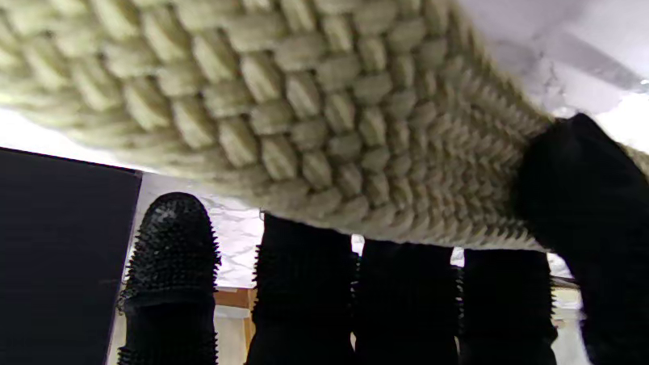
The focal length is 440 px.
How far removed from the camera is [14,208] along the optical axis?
0.623 feet

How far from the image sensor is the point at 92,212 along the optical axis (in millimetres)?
200

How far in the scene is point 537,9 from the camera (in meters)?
0.106

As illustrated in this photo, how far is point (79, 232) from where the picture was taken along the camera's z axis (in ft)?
0.642

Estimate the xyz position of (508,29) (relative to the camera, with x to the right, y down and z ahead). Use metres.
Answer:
(0.049, -0.041, 0.113)

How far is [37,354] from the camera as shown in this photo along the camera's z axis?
177 millimetres

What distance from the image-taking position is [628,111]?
146 millimetres

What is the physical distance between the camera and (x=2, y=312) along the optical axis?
6.98 inches

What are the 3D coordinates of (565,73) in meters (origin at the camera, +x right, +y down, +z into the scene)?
(0.075, -0.034, 0.129)

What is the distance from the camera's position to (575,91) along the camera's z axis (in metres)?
0.137

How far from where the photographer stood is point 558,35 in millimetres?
114
